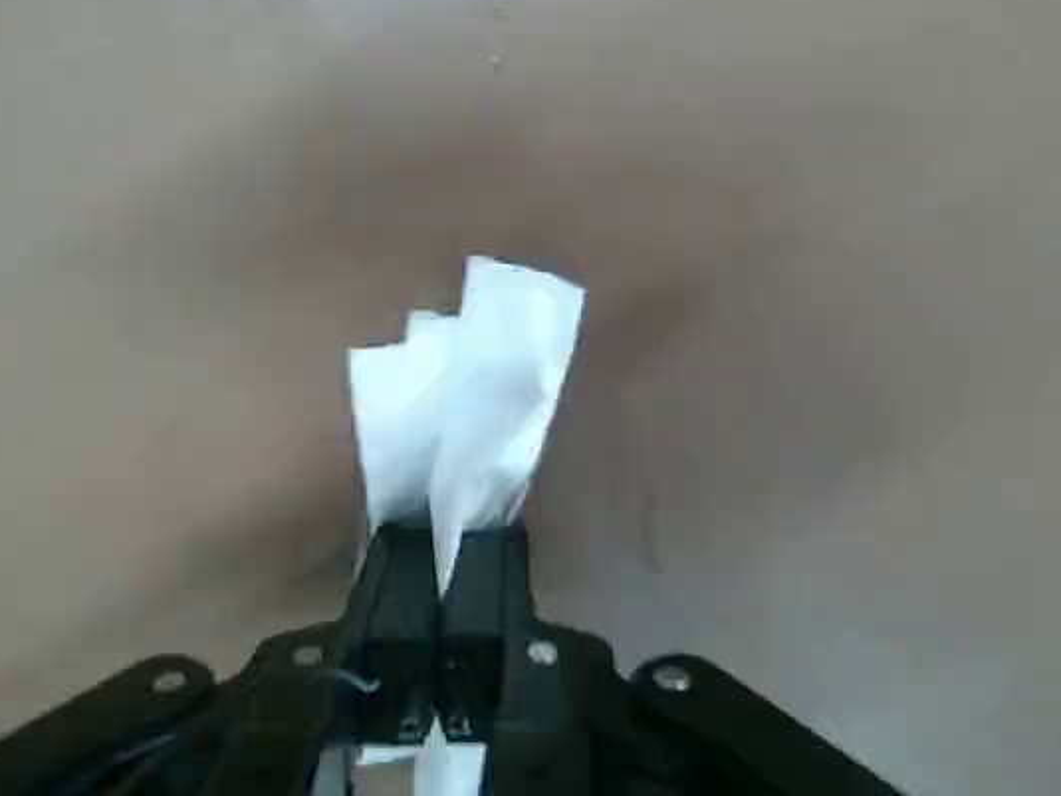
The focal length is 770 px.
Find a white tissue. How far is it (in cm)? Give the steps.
Position in the image: (457, 399)
Opposite edges: (411, 514), (490, 258)
Size in pixels = √((490 − 411)² + (514 − 258)²) = 268 px
Real size ≈ 5.3 cm
Depth = focal length × real size ÷ size in pixels = 770 × 5.3 ÷ 268 = 15.2 cm
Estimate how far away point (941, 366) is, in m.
0.161
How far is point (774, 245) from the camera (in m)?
0.151
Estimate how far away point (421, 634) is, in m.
0.108
